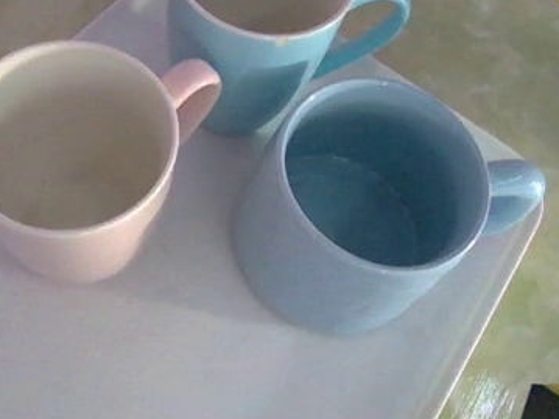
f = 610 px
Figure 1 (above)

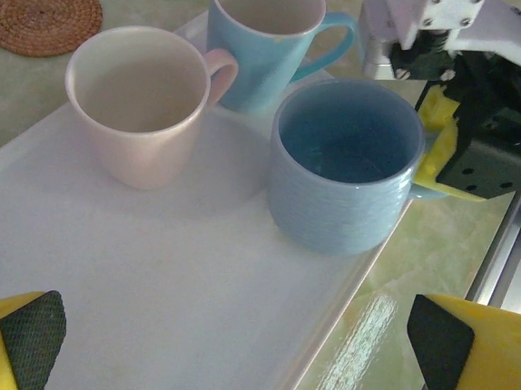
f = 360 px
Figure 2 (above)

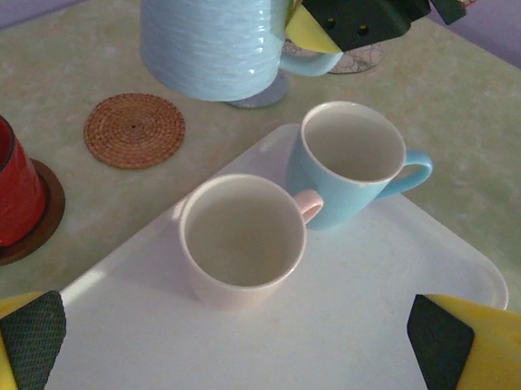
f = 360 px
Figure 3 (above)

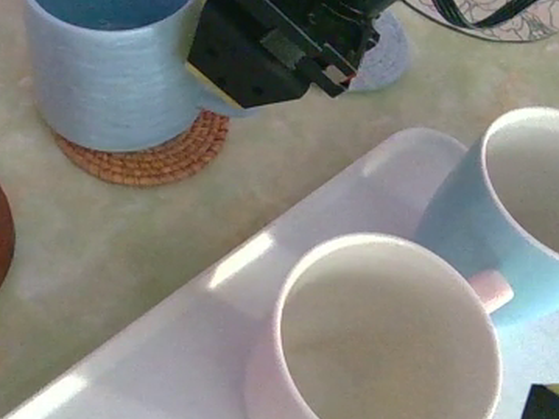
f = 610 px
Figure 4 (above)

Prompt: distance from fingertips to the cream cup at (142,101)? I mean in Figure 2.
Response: 8 in

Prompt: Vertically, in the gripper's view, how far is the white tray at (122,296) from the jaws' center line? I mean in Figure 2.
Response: down by 5 in

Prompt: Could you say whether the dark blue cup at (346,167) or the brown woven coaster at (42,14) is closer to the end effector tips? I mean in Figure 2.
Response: the dark blue cup

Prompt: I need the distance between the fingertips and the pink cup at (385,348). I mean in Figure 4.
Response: 8 in

